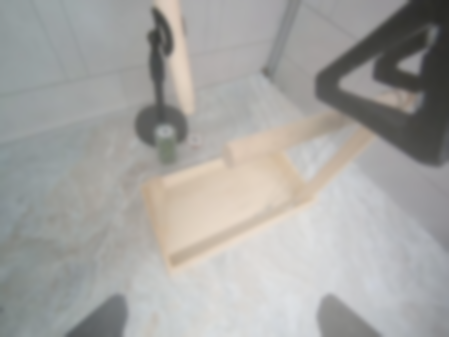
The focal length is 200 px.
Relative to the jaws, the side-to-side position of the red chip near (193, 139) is 0.062 m left.
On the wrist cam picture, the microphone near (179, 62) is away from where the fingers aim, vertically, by 0.103 m up.
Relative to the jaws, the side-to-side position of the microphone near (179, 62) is 0.065 m left.
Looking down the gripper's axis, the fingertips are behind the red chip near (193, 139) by 0.381 m.
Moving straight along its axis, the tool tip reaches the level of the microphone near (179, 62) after 0.294 m.
